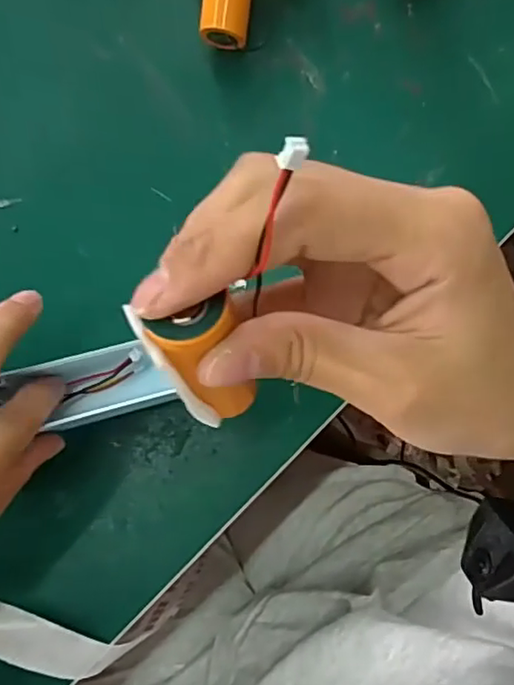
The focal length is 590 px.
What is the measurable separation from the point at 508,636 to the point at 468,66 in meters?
0.28

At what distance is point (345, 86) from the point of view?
11.67 inches

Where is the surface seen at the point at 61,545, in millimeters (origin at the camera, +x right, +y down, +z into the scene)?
(-86, 92, 272)

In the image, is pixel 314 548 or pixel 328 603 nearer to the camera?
pixel 328 603

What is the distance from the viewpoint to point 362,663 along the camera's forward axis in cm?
28.6

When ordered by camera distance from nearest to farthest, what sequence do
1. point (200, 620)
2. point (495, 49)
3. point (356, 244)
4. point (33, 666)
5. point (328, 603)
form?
point (356, 244) < point (33, 666) < point (495, 49) < point (328, 603) < point (200, 620)

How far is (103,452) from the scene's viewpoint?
27.6cm

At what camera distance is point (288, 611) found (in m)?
0.39

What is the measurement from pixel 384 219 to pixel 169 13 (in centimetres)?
23.4

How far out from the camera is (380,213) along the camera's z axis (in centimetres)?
12.9

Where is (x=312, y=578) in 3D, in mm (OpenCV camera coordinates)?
(41, 171, 416)

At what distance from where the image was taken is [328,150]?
0.951ft

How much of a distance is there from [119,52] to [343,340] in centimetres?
22.9

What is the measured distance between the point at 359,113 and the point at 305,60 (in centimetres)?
3.8

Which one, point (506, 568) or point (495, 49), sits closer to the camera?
point (506, 568)

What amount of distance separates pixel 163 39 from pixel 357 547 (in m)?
0.35

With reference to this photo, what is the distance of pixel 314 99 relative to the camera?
0.30 meters

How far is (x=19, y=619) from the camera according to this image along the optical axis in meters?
0.26

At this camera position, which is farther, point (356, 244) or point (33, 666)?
point (33, 666)

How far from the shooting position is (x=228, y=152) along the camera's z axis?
0.972 feet

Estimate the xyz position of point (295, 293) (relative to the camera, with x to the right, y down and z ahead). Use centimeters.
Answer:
(1.3, -1.4, 18.1)

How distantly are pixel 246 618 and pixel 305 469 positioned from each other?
14.1 cm

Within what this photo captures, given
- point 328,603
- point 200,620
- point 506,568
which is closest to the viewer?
point 506,568
